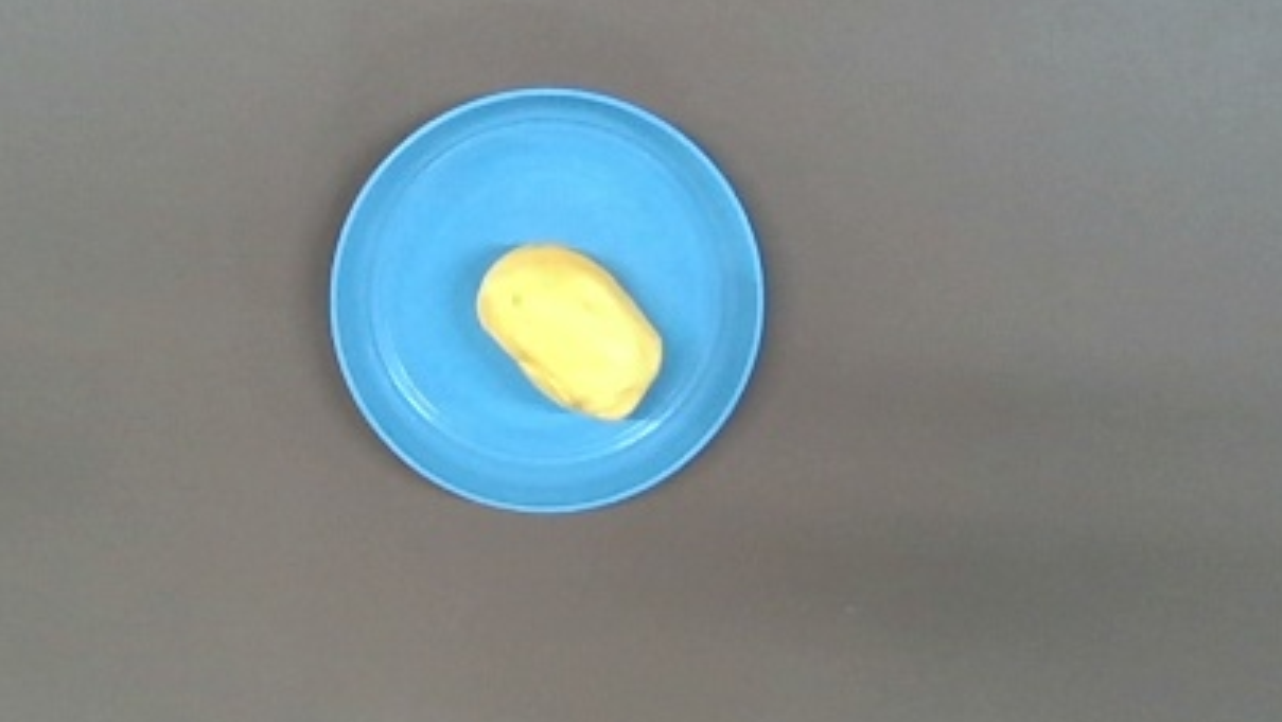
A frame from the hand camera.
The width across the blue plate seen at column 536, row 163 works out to 20 centimetres.
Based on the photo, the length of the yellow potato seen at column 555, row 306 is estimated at 9 centimetres.
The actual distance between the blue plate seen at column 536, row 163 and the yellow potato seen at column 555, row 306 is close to 7 centimetres.
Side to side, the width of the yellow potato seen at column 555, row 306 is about 6 centimetres.
